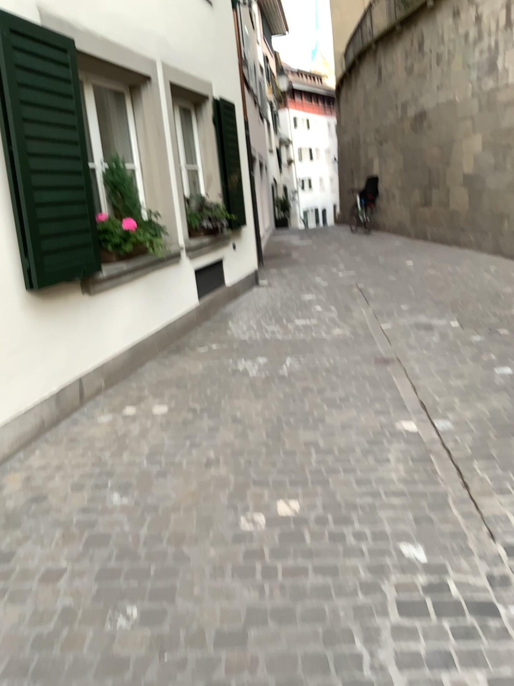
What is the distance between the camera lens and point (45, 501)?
2775 millimetres

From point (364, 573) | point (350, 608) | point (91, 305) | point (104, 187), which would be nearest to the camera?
point (350, 608)

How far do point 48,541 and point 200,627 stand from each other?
2.87 feet

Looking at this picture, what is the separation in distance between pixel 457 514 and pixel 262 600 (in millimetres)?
981

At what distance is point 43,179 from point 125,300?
139 cm

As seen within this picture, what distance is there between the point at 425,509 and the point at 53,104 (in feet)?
10.1

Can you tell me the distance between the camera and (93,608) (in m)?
2.06

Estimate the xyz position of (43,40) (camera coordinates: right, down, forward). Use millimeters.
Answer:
(-1253, -1750, 3354)

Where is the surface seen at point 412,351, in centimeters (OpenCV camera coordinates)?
(128, 8, 478)

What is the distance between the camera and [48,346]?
142 inches

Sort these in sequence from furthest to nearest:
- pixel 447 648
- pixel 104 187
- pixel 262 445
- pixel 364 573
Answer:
pixel 104 187, pixel 262 445, pixel 364 573, pixel 447 648

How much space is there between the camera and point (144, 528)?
8.23 feet

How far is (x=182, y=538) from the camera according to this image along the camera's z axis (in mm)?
2422

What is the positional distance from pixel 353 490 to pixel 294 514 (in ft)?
1.16

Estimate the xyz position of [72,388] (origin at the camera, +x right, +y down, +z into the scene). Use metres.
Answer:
(-1.24, 0.32, 3.84)

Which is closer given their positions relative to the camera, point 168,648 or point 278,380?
point 168,648

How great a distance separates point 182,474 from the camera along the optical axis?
9.75 feet

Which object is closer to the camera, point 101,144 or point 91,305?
point 91,305

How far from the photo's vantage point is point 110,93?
4855 mm

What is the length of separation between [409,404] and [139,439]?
173cm

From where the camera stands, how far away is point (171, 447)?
3287 millimetres

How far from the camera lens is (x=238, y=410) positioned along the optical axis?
380 cm

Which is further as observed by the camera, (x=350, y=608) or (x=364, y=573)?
(x=364, y=573)
